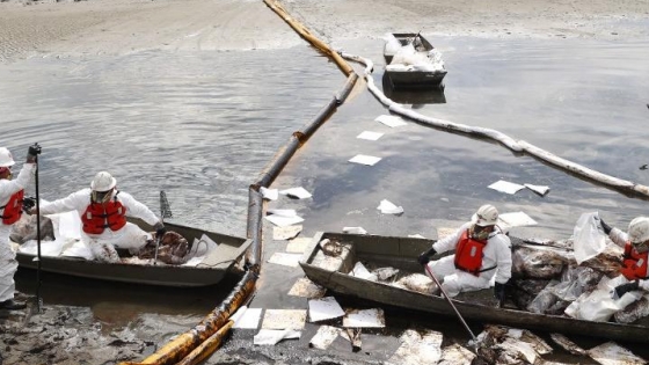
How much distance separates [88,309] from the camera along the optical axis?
1056 centimetres

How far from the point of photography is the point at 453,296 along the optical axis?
9966mm

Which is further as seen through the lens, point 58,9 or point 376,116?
point 58,9

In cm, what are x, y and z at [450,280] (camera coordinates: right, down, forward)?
(175, 137, 999)

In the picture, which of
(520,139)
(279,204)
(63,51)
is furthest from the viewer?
(63,51)

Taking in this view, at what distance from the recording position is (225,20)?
86.8 feet

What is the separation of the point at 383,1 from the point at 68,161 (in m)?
17.1

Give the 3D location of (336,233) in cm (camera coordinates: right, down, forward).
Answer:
(19, 78, 1092)

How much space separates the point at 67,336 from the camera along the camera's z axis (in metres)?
9.84

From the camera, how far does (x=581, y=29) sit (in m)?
24.7

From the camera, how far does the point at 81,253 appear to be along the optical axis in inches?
431

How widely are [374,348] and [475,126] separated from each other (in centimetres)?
865

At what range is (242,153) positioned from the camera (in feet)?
51.9

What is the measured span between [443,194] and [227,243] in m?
4.80

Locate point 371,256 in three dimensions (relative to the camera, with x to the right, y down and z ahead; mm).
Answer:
(722, 1141, 11035)

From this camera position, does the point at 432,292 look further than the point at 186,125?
No

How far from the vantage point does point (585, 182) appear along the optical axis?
46.2ft

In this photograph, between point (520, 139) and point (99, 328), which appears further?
point (520, 139)

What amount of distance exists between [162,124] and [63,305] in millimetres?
7512

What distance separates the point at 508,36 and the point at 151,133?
1315cm

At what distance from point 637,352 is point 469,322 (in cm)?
213

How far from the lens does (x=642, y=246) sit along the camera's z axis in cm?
905

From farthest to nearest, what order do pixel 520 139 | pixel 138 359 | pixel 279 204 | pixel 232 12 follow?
pixel 232 12, pixel 520 139, pixel 279 204, pixel 138 359
